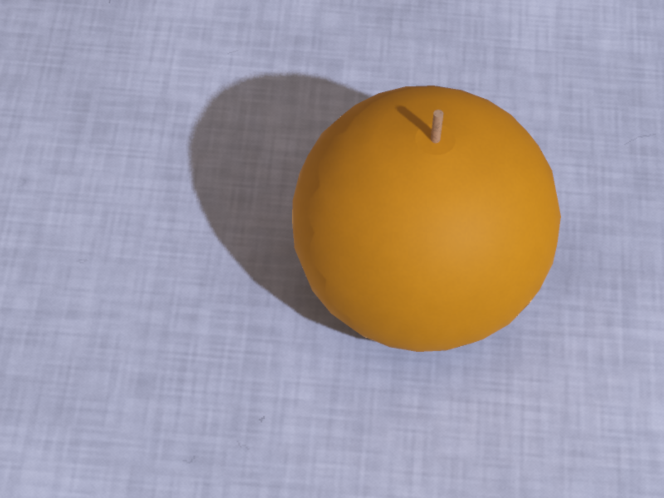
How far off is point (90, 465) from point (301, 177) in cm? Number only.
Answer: 9.5
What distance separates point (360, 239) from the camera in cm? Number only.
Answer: 46.7
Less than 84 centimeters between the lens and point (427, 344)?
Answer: yes
